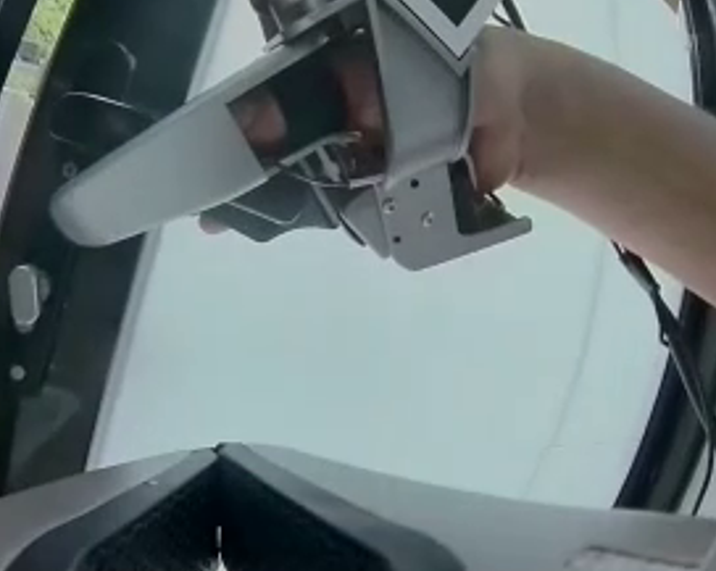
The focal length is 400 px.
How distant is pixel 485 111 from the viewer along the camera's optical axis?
0.149m

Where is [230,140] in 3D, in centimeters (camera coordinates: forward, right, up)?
(11.6, -3.8, 4.6)

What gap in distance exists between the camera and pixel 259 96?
0.113 m

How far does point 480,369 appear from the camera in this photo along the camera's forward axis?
786 millimetres

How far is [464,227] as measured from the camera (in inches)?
6.33

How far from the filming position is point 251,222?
15.8cm

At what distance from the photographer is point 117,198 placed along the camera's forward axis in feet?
0.361

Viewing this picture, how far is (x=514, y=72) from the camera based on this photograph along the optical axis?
14.6 cm

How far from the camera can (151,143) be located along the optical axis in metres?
0.108

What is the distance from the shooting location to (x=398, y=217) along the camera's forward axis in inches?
5.92
